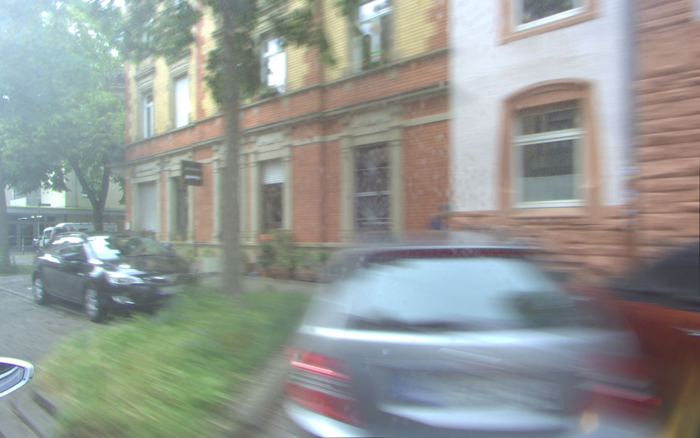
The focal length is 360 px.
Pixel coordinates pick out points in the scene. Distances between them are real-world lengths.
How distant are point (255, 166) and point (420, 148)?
540cm

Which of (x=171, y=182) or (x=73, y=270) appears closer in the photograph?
(x=73, y=270)

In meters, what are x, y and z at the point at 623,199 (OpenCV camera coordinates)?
(4.63, -0.43, 6.07)

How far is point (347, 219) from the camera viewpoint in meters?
9.23

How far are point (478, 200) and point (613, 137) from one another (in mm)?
2458

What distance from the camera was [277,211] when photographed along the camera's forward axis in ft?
77.1

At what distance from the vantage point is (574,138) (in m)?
6.71

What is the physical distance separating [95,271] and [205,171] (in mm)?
7008

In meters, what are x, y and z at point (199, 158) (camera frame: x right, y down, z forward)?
(-5.40, -2.32, 12.83)

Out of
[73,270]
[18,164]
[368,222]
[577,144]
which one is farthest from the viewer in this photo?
[18,164]

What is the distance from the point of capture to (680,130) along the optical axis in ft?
18.0

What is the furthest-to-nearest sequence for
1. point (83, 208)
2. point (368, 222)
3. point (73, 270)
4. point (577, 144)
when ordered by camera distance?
1. point (83, 208)
2. point (368, 222)
3. point (577, 144)
4. point (73, 270)

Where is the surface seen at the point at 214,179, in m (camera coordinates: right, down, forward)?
(-4.64, -1.52, 12.25)

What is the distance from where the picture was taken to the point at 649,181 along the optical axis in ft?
18.7

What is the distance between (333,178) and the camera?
9570 millimetres

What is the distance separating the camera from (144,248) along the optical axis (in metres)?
8.21

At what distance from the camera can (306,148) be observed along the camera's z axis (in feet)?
32.5

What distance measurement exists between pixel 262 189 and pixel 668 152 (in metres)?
9.50

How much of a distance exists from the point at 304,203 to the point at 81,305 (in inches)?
213

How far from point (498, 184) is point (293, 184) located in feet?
18.0

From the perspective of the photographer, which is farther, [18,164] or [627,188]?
[18,164]

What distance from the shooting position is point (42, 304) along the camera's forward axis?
24.5 ft
